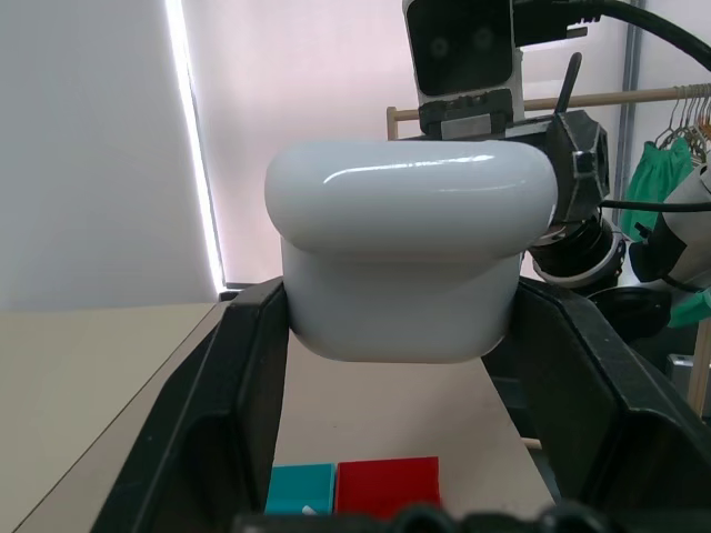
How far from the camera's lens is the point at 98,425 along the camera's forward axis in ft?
1.479

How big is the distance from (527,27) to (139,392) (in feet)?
1.738

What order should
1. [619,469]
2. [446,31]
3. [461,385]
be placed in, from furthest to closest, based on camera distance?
[461,385], [446,31], [619,469]

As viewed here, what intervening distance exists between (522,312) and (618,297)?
0.898 ft

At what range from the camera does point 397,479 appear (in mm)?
304

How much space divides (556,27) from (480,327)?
0.143 metres

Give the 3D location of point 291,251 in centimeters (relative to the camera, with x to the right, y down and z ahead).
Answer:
(-1.4, -0.3, 8.9)

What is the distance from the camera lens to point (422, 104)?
18.6 cm

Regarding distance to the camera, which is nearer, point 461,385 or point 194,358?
point 194,358

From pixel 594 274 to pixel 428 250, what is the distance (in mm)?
282

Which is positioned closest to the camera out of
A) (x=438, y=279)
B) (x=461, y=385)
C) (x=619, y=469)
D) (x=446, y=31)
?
(x=619, y=469)

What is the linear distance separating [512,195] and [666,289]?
0.312 meters

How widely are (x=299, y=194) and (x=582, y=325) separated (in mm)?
52

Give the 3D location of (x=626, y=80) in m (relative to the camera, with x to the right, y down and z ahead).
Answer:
(0.659, -0.459, 1.066)

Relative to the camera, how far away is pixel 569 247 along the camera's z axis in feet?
1.010

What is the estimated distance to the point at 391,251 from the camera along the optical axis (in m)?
0.080

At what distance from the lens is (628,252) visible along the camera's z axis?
0.325 m

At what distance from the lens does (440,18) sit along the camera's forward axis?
0.171 meters

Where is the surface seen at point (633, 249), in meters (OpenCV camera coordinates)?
(0.208, -0.013, 0.327)

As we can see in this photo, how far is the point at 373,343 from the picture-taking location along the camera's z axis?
95 mm

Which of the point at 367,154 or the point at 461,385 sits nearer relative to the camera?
the point at 367,154

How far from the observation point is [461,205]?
0.241 feet

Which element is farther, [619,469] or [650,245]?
[650,245]
